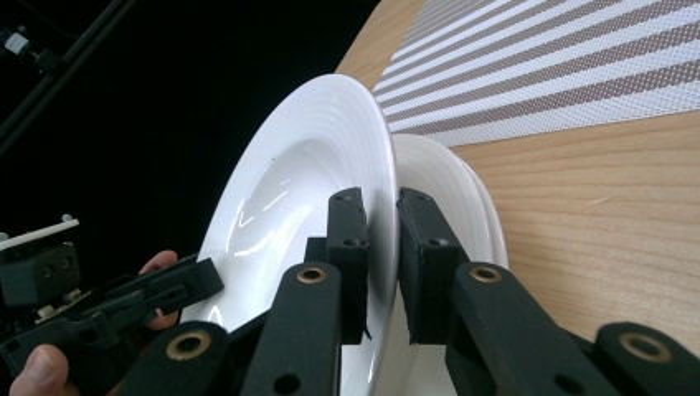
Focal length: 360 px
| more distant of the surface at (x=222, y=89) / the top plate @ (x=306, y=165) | the surface at (x=222, y=89) |
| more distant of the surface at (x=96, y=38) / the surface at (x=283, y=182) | the surface at (x=96, y=38) |
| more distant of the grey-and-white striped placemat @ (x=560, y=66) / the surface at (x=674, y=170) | the grey-and-white striped placemat @ (x=560, y=66) |
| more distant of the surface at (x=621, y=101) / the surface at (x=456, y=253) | the surface at (x=621, y=101) |
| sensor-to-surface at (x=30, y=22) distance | 33 inches |
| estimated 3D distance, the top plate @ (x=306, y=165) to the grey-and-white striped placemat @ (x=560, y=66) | 6 inches |
